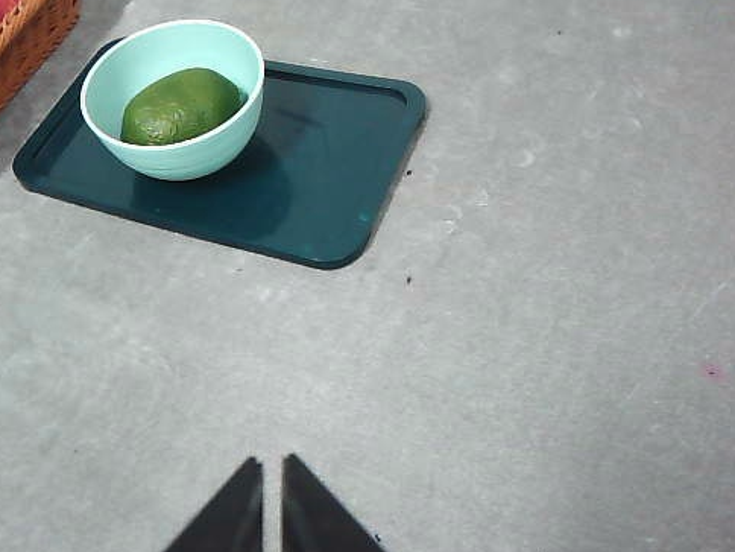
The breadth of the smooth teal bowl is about 11 cm.
